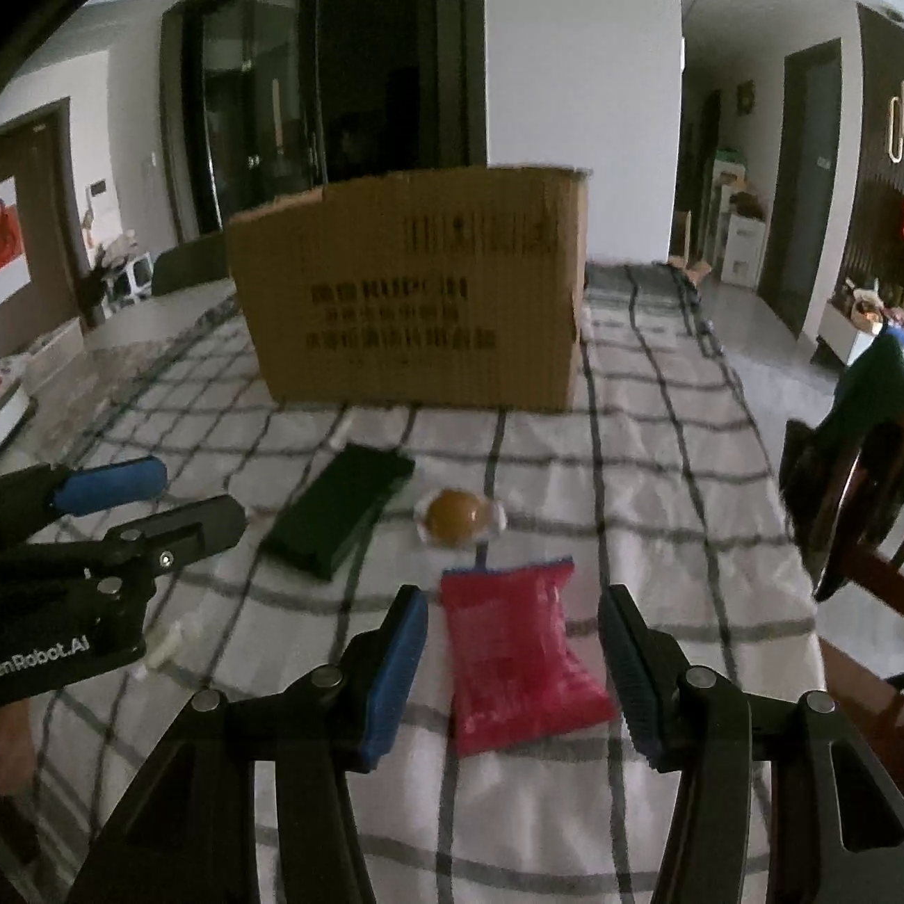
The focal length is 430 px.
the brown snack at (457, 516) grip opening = 0.031 m
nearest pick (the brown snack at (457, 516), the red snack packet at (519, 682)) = the red snack packet
